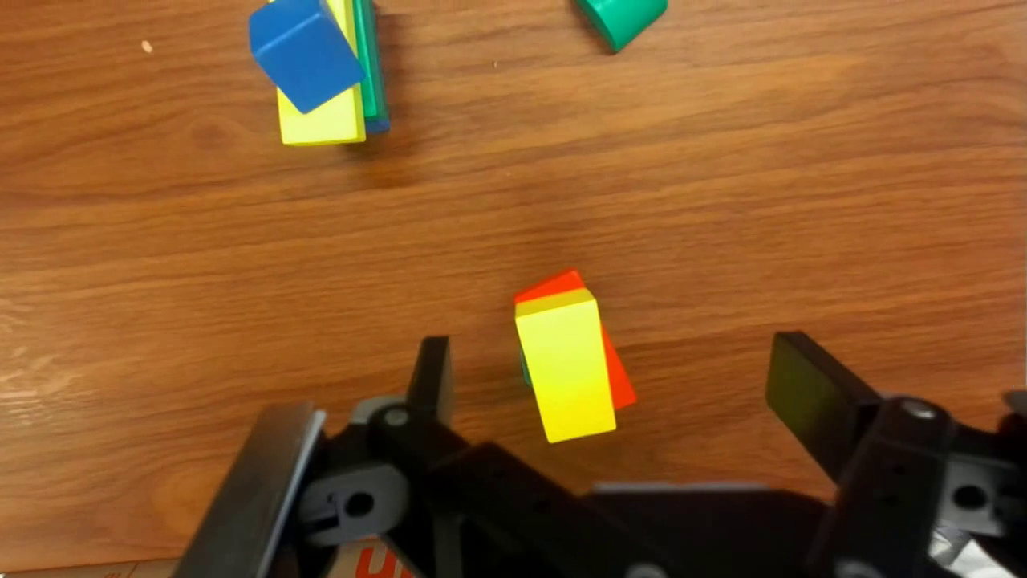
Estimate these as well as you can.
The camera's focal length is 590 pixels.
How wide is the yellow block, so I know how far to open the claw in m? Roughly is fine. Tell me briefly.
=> 0.03 m
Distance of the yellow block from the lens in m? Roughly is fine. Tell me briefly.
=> The camera is 0.24 m from the yellow block.
